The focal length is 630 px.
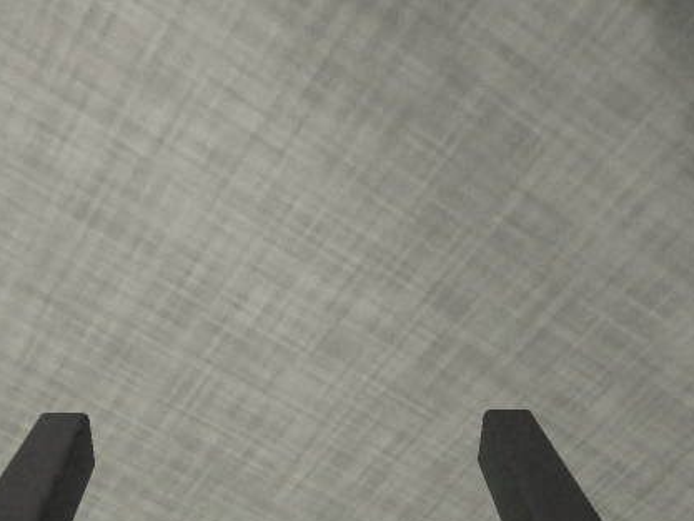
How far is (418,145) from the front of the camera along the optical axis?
0.663 ft

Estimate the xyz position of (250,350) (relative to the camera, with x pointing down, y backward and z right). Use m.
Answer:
(0.033, -0.235, -0.036)

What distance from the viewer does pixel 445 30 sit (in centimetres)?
18.6

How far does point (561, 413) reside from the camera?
0.25 m

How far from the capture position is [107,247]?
8.41 inches

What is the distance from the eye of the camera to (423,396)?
0.25m

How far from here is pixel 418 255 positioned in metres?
0.22

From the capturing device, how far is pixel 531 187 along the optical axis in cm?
21.0

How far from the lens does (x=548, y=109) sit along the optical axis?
19.9cm

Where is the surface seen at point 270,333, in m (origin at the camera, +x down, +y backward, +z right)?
(0.026, -0.232, -0.028)

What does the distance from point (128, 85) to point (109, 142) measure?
0.02 m

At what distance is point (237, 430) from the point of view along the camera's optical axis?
25.1cm

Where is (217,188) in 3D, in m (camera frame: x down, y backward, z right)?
(-0.024, -0.206, -0.043)
